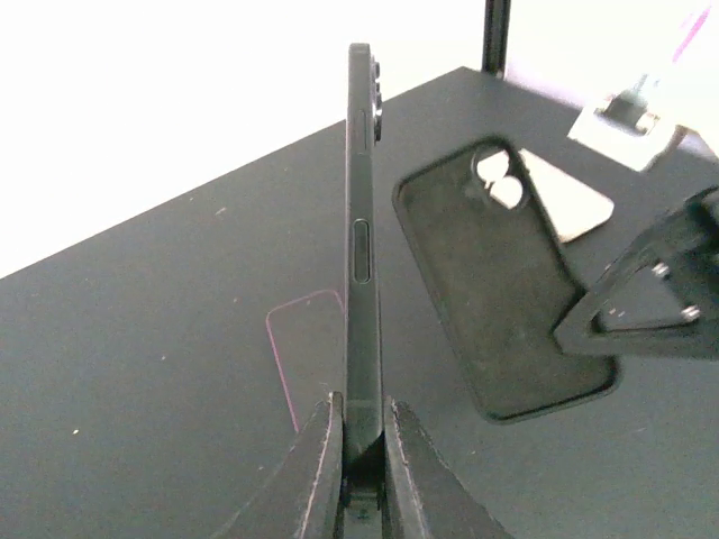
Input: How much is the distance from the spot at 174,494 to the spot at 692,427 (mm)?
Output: Straight-line distance, the spot at 174,494 to the spot at 692,427: 372 mm.
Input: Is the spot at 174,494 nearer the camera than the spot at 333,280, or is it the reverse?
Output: Checking the spot at 174,494 against the spot at 333,280, the one with less depth is the spot at 174,494.
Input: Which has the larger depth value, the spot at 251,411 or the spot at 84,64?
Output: Between the spot at 84,64 and the spot at 251,411, the one that lies farther from the camera is the spot at 84,64.
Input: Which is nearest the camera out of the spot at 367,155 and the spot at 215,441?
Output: Comparing the spot at 367,155 and the spot at 215,441, the smaller distance from the camera belongs to the spot at 367,155.
